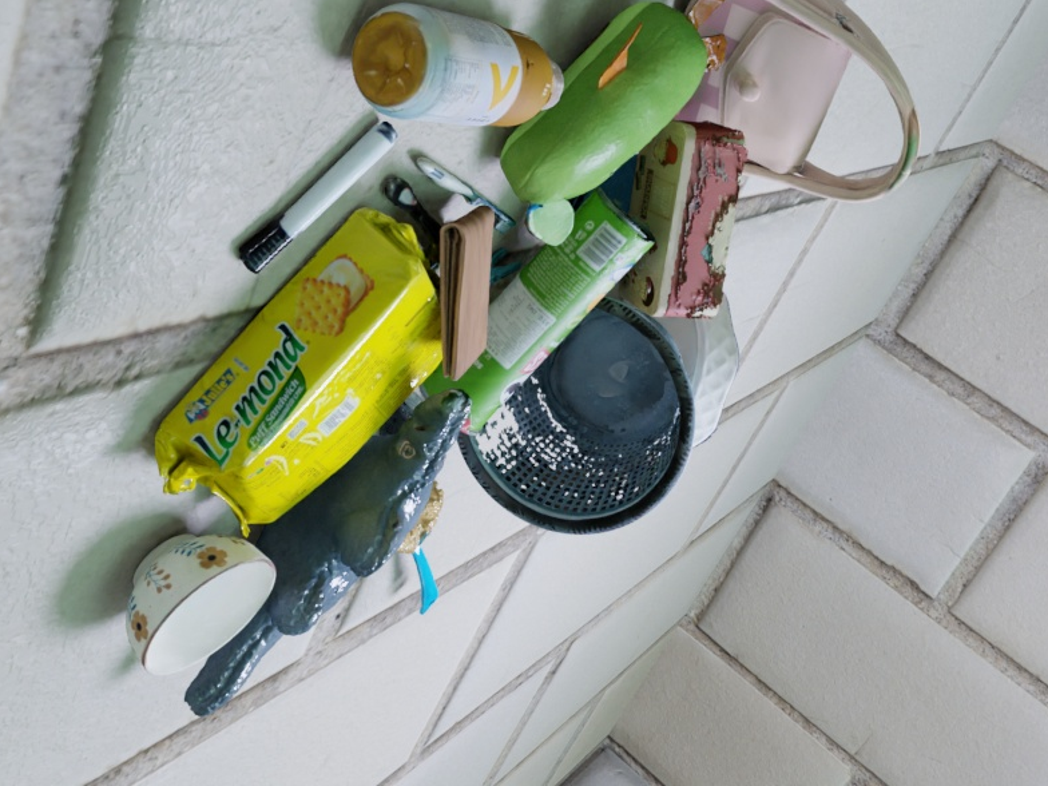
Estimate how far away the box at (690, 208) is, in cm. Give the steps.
Edges: (698, 122), (664, 317)
Real size across the view ~ 17.3 cm
Size in pixels = sqrt((698 - 664)**2 + (317 - 122)**2) = 198 px
Focal length ~ 1230 px
Depth = focal length * real size / size in pixels = 1230 * 17.3 / 198 = 107.5 cm
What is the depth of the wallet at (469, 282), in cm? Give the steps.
Edges: (467, 213), (461, 377)
Real size across the view ~ 12.2 cm
Size in pixels = sqrt((467 - 461)**2 + (377 - 213)**2) = 164 px
Depth = focal length * real size / size in pixels = 1230 * 12.2 / 164 = 91.5 cm
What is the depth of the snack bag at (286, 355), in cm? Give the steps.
Edges: (413, 228), (164, 491)
Real size across the view ~ 25.8 cm
Size in pixels = sqrt((413 - 164)**2 + (491 - 228)**2) = 362 px
Depth = focal length * real size / size in pixels = 1230 * 25.8 / 362 = 87.7 cm
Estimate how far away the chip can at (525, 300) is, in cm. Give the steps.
Edges: (613, 204), (432, 396)
Real size across the view ~ 22.6 cm
Size in pixels = sqrt((613 - 432)**2 + (396 - 204)**2) = 264 px
Depth = focal length * real size / size in pixels = 1230 * 22.6 / 264 = 105.3 cm
